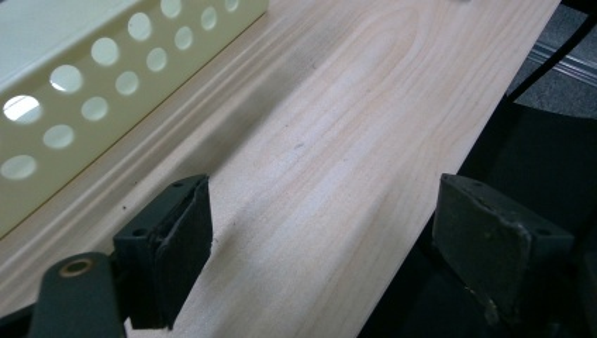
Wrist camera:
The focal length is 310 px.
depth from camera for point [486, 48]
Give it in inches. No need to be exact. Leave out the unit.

6

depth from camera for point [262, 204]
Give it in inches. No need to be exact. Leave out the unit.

4

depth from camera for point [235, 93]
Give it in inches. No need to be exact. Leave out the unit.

5

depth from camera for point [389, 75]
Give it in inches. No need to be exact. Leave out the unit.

6

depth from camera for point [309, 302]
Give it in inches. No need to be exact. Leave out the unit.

4

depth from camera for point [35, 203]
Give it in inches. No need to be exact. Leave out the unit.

4

